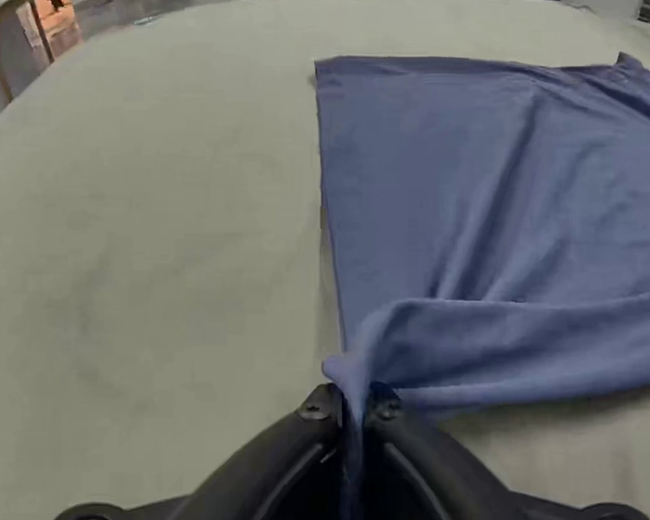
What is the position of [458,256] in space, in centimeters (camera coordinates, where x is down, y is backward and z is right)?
(-0.1, -19.7, 7.6)

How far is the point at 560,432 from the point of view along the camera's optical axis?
5.69 inches

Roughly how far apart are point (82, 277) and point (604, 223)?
1.259ft

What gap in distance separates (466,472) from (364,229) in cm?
17.8

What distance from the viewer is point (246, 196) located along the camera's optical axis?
0.902 feet

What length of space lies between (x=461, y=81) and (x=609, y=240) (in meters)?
0.236

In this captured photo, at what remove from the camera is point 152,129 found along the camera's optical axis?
1.202 feet

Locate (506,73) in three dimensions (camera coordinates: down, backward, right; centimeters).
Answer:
(-21.6, -34.9, 21.2)

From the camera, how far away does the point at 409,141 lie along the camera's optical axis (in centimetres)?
28.0

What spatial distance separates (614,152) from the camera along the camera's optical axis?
0.796 ft

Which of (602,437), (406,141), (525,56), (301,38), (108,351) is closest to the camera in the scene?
(602,437)

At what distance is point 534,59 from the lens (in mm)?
417

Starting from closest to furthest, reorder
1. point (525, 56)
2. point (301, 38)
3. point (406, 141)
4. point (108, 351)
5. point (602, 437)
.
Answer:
1. point (602, 437)
2. point (108, 351)
3. point (406, 141)
4. point (525, 56)
5. point (301, 38)

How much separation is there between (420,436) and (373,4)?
2.662 ft

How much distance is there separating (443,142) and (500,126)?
58 millimetres

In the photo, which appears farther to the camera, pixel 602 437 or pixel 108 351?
pixel 108 351

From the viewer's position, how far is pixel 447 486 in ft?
0.208

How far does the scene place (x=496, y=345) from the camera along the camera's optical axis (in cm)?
15.3

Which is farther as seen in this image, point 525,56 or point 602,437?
point 525,56

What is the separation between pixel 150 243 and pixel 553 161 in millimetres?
316

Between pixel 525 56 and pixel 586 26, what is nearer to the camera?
pixel 525 56

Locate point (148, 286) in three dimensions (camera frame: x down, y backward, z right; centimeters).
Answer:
(2.0, -22.8, -12.0)

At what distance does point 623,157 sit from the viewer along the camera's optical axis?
23.8cm
